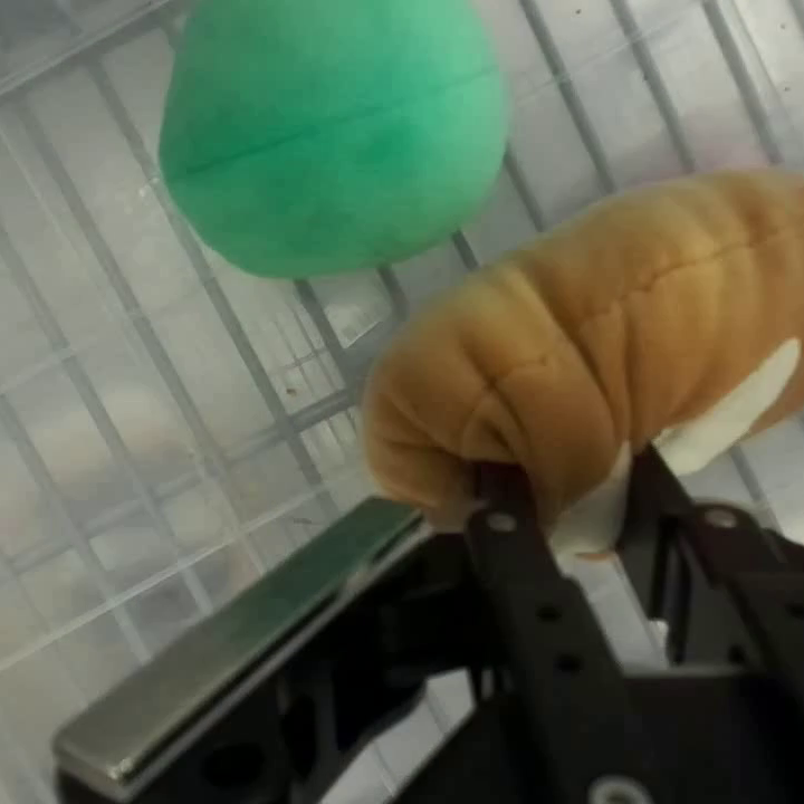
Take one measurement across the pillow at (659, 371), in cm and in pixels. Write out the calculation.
Real size ≈ 5.6 cm
Edge pixels: (552, 230), (722, 453)
Size in pixels = √((722 − 552)² + (453 − 230)²) = 280 px
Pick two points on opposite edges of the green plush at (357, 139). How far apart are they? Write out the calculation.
Real size ≈ 6.6 cm
Edge pixels: (160, 139), (507, 139)
Size in pixels = 507 − 160 = 347 px
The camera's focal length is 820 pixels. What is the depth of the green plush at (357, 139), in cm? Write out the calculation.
Distance from the camera = focal length × real size ÷ size in pixels = 820 × 6.6 ÷ 347 = 15.6 cm
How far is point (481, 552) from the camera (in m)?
0.12
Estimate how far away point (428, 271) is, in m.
0.20
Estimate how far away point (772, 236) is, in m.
0.15
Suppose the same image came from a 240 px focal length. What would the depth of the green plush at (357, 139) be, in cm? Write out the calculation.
Distance from the camera = focal length × real size ÷ size in pixels = 240 × 6.6 ÷ 347 = 4.6 cm
